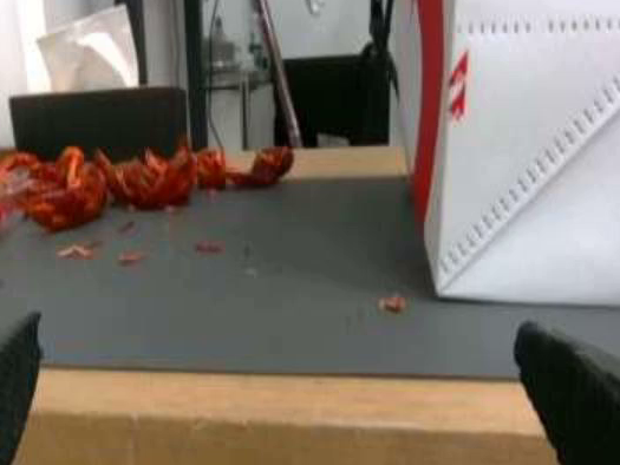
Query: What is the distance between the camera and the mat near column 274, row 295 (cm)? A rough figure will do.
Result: 32
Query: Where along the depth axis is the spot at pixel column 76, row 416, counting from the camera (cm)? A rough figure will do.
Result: 21
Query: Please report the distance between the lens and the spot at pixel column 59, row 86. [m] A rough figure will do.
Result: 0.79
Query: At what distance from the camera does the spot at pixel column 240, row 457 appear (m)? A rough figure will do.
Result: 0.21
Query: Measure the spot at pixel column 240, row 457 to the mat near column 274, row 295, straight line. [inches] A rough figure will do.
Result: 4
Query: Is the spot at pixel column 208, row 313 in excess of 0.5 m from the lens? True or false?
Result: false
